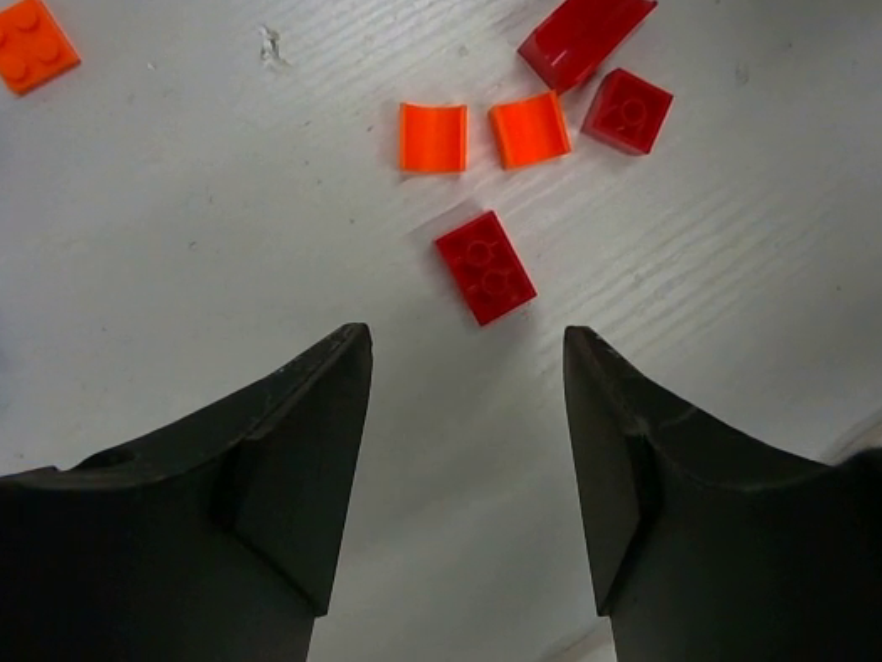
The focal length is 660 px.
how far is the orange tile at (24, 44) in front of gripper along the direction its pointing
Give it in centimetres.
4.9 cm or so.

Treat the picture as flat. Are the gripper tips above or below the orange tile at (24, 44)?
In the picture, the gripper tips are below the orange tile at (24, 44).

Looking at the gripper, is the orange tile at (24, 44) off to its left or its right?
Confirmed: left.

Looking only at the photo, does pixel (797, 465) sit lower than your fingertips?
Yes.

